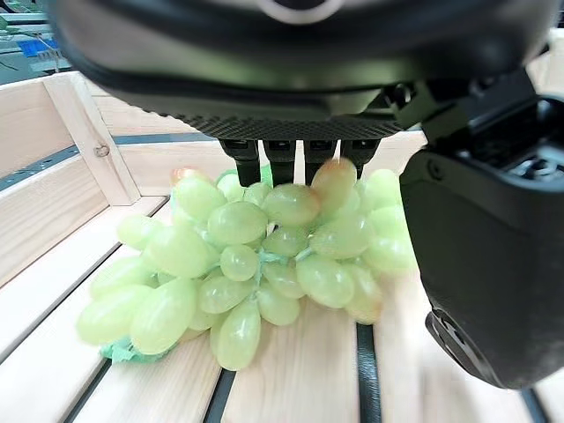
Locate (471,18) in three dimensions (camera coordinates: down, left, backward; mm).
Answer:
(-30, -26, -39)

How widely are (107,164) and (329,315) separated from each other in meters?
0.281

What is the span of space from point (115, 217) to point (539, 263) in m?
0.324

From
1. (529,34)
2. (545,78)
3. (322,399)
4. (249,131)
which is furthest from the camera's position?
(545,78)

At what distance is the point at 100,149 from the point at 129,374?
240mm

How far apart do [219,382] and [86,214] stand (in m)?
0.238

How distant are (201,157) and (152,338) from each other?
0.681 ft

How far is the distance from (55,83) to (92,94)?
0.034m

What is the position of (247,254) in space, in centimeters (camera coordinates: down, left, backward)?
(1.6, 2.2, -12.4)

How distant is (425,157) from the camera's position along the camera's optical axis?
6.0 centimetres

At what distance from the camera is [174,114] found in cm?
6.2

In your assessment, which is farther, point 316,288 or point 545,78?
point 545,78

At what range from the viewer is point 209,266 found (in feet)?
0.423

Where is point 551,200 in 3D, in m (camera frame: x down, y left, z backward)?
(-0.003, -0.042, -0.044)

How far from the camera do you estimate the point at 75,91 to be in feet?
0.830

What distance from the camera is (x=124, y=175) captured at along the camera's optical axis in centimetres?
29.4

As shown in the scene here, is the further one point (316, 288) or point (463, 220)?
point (316, 288)

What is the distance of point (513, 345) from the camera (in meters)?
0.063

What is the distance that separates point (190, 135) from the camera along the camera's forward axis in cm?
26.6

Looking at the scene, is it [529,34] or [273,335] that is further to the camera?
[273,335]

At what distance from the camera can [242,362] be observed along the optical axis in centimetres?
12.4

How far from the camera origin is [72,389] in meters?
0.134

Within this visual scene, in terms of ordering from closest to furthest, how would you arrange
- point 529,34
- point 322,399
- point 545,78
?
point 529,34, point 322,399, point 545,78
